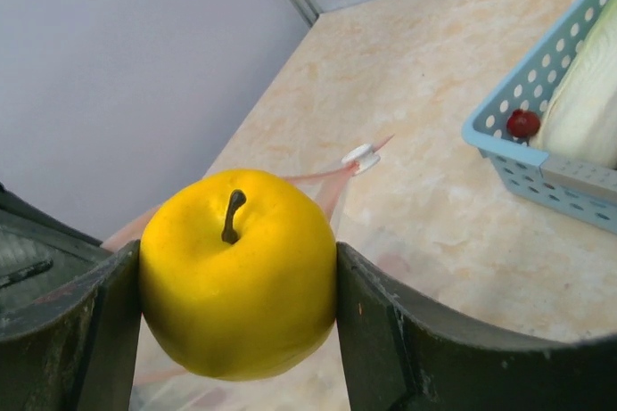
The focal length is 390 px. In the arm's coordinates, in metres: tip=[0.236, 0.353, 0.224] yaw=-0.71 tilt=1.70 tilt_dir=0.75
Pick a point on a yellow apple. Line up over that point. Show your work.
Yellow apple: pixel (238, 276)
Where the gripper would land: (243, 252)
Offset right in the picture: about 0.013 m
Offset up in the picture: about -0.029 m
Picture right, in the arm's axes = (cos(yaw), sin(yaw)) = (cos(-0.71), sin(-0.71)) = (0.758, -0.652)
Picture up, in the arm's axes = (-sin(yaw), cos(yaw)) = (0.652, 0.758)
Move = offset right * picture right + offset up * picture up = 0.013 * (0.758, -0.652) + (-0.029) * (0.652, 0.758) = (-0.009, -0.030) m
New position = tip + move = (0.236, 0.353) + (-0.009, -0.030) = (0.227, 0.323) m
Distance to move = sqrt((-0.009)^2 + (-0.030)^2) = 0.031 m
Lined up before the move (within 0.02 m)? 0.031 >= 0.02, so no
